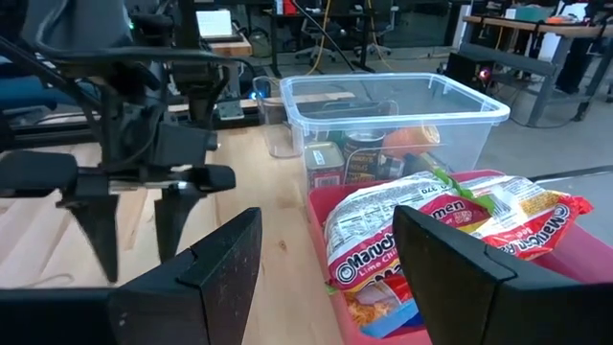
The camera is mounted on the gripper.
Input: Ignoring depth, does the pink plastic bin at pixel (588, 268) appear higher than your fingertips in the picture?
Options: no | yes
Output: no
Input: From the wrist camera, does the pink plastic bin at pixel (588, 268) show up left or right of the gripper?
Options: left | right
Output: right
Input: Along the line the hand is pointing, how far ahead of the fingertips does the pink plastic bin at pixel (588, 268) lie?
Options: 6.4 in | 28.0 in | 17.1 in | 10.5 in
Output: 6.4 in
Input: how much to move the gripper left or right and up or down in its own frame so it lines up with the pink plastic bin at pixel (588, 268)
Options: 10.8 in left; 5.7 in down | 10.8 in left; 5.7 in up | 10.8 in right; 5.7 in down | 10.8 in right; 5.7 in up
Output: 10.8 in right; 5.7 in down
